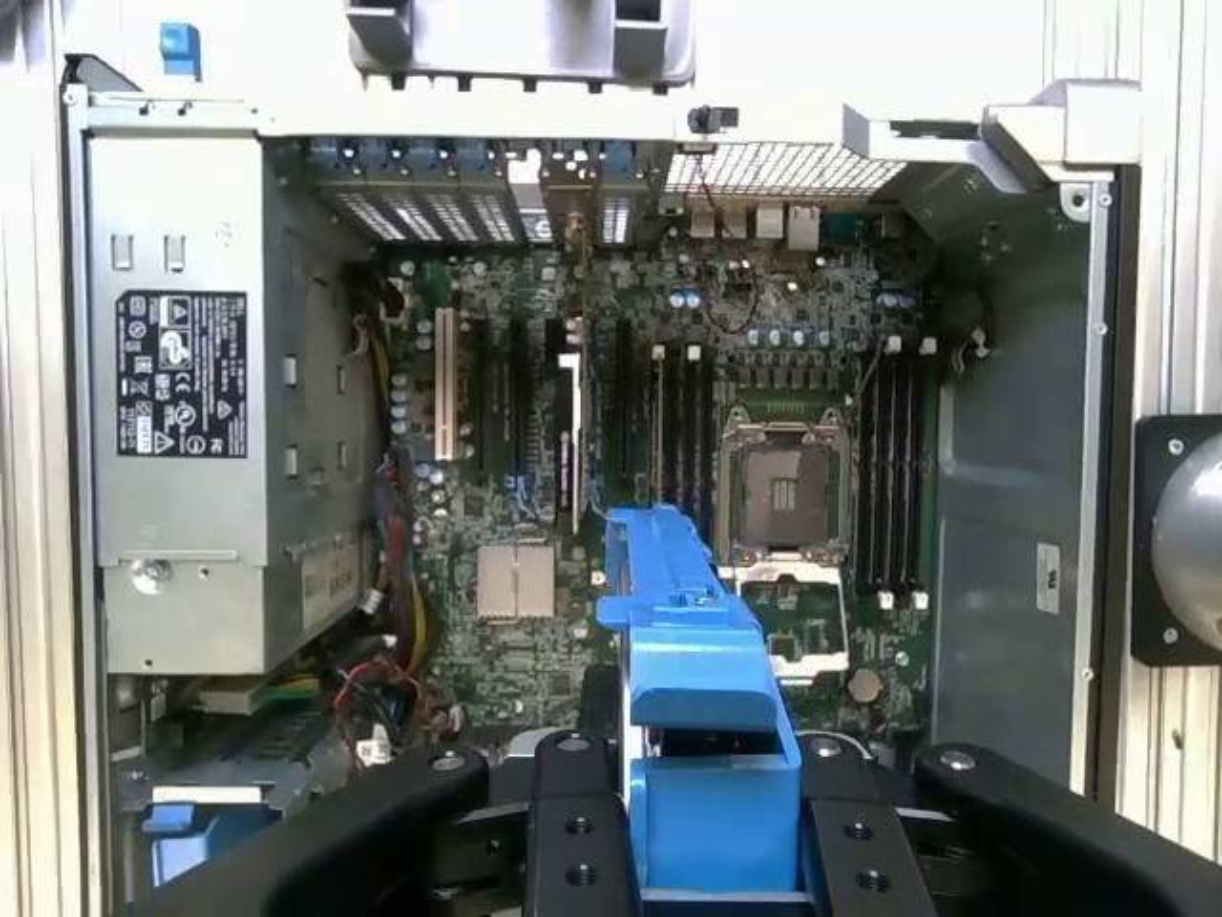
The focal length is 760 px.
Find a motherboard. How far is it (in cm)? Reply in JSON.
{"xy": [745, 383], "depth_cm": 43.9}
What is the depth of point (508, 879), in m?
0.107
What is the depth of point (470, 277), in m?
0.441
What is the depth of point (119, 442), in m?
0.293
